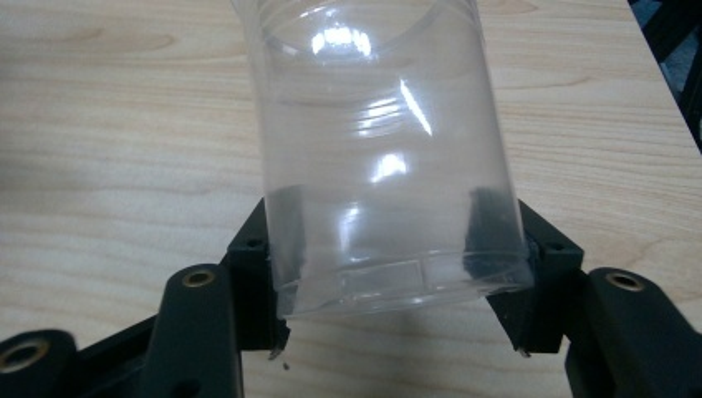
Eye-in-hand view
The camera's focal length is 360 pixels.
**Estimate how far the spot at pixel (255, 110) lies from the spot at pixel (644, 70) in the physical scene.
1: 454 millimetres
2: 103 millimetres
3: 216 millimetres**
3: 216 millimetres

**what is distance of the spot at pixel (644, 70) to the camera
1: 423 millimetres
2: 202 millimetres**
2: 202 millimetres

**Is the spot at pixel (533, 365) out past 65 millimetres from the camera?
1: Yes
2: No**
1: Yes

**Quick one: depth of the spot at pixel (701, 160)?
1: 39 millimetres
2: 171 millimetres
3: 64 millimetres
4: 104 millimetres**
2: 171 millimetres

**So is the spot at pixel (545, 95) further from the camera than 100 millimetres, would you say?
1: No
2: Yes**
2: Yes

